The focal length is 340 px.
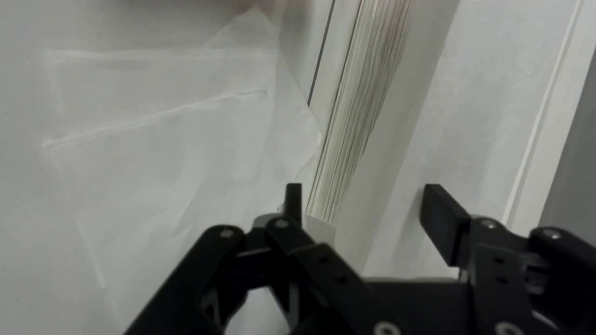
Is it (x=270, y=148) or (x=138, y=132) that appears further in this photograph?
(x=270, y=148)

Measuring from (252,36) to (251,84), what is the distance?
33 mm

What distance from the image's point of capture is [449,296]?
90 mm

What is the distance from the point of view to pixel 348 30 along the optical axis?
12.57 inches

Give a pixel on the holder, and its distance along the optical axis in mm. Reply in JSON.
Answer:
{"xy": [465, 118], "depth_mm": 170}

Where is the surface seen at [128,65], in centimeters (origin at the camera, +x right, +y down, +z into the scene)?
(-9.1, -5.5, 18.2)

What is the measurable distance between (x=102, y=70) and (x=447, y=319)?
18.4cm

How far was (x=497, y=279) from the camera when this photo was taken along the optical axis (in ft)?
0.285

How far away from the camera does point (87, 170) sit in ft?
0.584

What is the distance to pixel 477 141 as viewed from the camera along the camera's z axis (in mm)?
178

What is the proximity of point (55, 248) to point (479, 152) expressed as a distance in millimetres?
225

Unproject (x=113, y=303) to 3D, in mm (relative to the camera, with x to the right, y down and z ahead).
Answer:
(-112, 81, 205)

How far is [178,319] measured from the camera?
0.080m

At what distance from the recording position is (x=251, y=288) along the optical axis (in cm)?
11.8

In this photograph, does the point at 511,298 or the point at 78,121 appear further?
the point at 78,121

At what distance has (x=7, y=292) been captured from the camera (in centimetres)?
16.3

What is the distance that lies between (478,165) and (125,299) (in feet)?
0.727

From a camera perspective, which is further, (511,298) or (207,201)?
(207,201)
